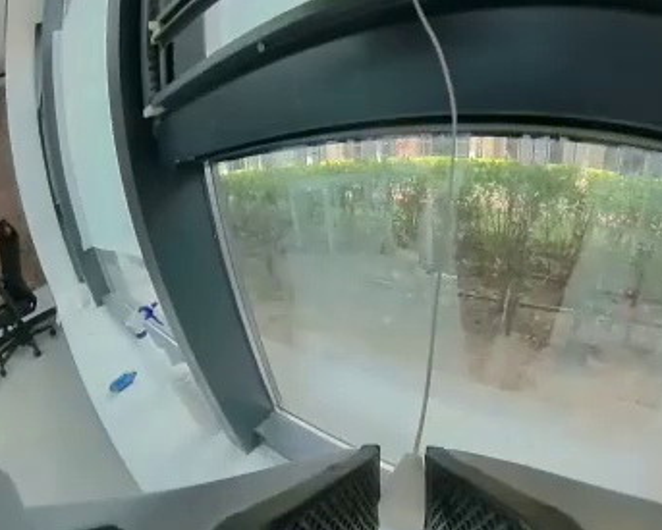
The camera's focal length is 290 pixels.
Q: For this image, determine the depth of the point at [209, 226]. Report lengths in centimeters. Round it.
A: 51 cm
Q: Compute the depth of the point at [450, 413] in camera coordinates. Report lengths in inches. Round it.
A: 15 in
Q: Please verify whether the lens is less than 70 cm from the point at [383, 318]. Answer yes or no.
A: yes
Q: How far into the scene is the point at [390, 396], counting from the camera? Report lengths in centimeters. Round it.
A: 44 cm
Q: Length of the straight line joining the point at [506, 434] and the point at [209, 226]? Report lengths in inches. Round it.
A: 23 in
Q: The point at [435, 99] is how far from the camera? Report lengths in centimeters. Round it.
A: 17 cm
